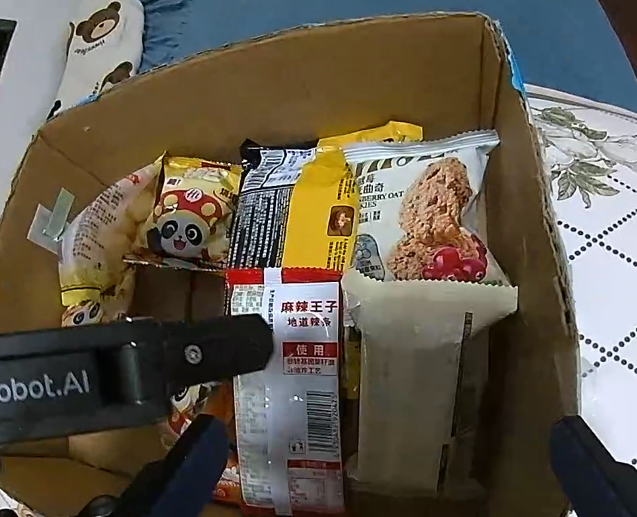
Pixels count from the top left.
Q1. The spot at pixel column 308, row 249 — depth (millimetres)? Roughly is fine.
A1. 217

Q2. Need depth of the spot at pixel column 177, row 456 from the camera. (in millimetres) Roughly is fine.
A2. 87

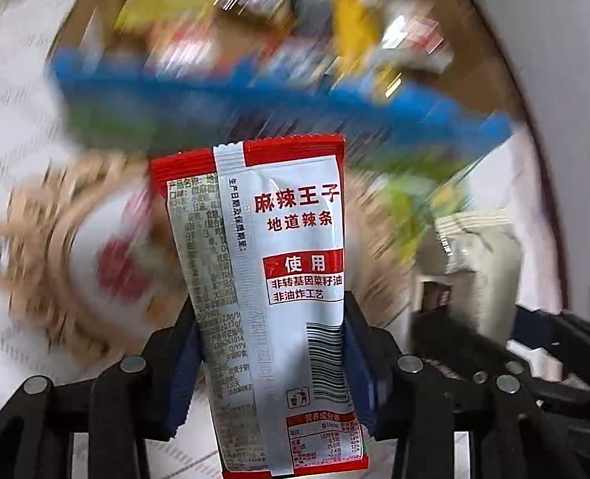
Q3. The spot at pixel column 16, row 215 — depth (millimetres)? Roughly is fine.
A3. 188

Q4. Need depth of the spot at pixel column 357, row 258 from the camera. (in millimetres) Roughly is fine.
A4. 277

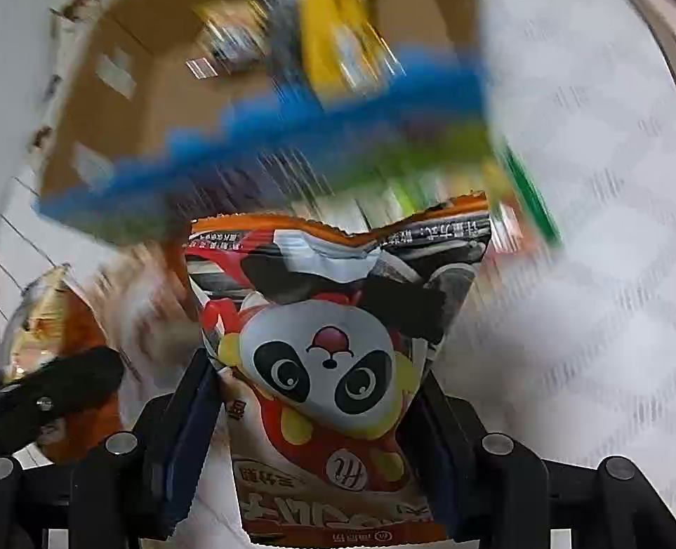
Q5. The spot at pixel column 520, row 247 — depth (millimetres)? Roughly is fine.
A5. 254

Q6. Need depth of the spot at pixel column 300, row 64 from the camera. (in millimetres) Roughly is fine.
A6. 327

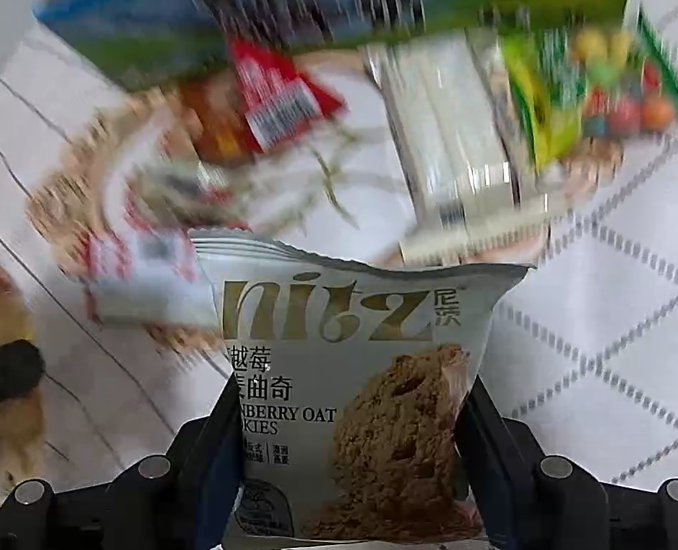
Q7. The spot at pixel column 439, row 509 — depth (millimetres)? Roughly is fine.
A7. 87

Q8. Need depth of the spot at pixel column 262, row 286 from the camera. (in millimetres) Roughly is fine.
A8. 96

